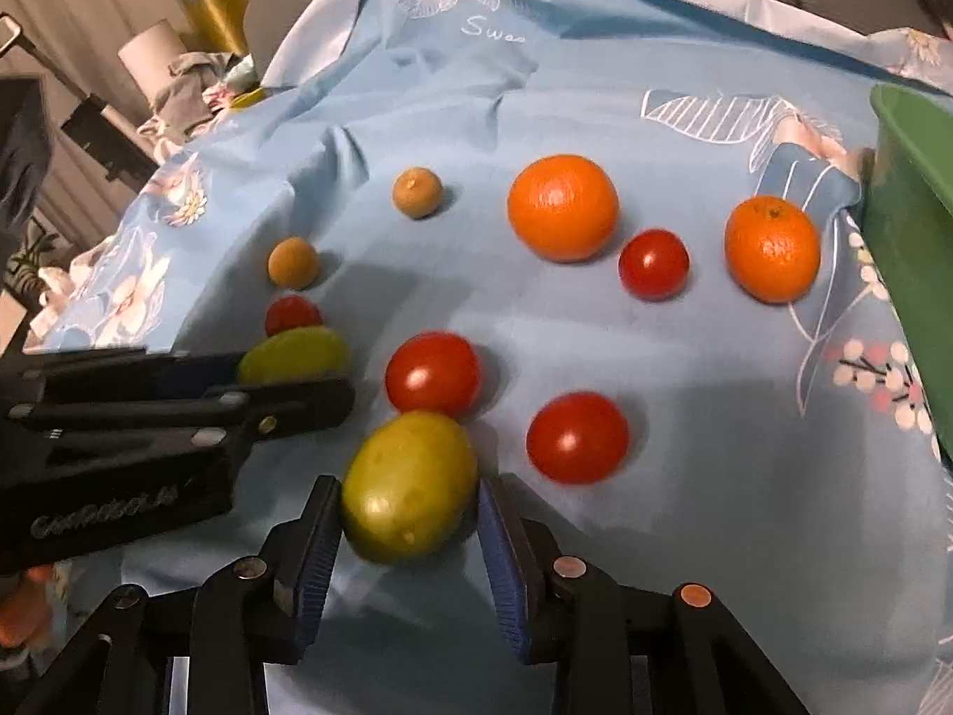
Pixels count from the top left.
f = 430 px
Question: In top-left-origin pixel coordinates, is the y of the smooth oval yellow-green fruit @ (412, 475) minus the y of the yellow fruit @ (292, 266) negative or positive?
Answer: positive

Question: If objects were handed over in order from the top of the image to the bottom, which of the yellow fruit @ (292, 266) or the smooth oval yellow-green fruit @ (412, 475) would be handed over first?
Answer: the yellow fruit

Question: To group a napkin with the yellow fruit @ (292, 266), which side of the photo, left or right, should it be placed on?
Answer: left

